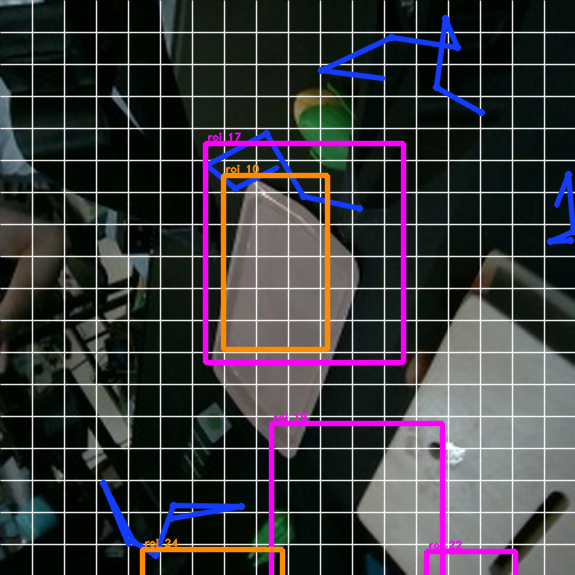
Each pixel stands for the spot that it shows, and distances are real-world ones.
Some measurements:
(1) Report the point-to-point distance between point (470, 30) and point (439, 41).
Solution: Around 6 mm.
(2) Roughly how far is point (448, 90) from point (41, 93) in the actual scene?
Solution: Looks like 83 mm.
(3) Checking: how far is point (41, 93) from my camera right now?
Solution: Estimated at 72 mm.
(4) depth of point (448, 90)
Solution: 69 mm, roughly.
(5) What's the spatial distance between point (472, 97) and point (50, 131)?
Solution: Close to 86 mm.
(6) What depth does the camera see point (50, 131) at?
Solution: 72 mm or so.
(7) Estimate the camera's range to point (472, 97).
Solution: Estimated at 70 mm.
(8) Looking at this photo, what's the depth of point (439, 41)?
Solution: It's 69 mm away.
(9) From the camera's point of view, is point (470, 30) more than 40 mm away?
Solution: Yes
